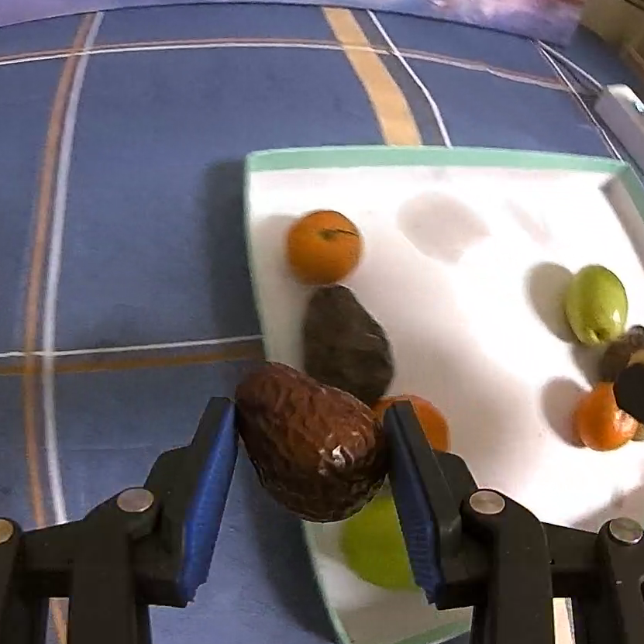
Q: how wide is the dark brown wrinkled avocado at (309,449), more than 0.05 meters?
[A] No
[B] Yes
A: A
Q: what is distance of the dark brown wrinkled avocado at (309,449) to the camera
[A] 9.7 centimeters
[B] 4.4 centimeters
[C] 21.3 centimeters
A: A
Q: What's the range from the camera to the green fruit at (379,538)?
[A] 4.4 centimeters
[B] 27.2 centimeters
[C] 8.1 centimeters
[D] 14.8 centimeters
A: D
